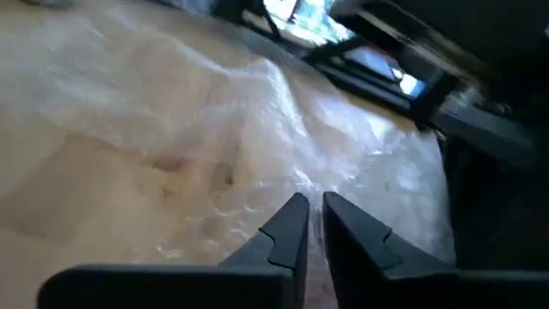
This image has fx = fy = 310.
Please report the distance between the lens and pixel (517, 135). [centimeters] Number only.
8
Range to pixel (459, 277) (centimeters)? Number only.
3
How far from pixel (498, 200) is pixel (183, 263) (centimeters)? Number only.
19
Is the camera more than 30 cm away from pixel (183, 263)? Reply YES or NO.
NO
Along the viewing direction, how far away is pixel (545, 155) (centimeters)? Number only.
7
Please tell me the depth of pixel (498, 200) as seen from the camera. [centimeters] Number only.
9
